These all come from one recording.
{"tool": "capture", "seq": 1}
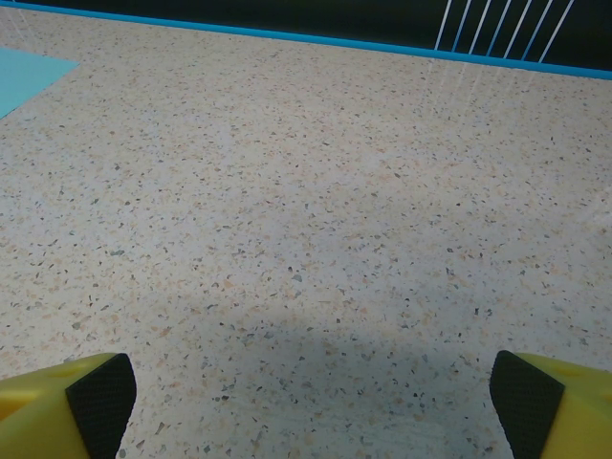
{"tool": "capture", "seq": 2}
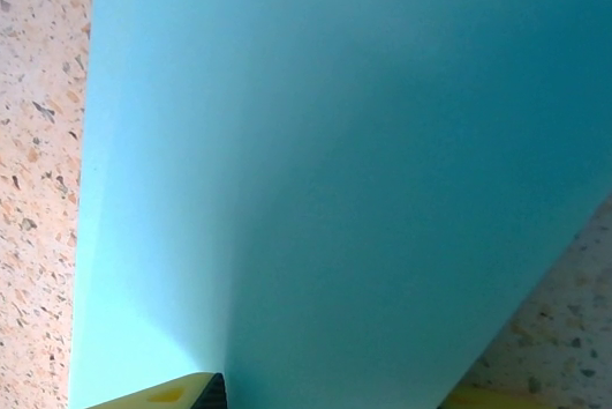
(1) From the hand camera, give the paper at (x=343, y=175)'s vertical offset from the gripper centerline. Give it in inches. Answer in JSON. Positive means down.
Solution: {"down_in": -1.8}
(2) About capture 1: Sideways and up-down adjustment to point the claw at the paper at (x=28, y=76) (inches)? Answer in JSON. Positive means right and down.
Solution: {"right_in": -9.6, "down_in": -2.0}
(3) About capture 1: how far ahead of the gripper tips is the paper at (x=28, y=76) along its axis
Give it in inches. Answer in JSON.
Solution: {"value_in": 11.0}
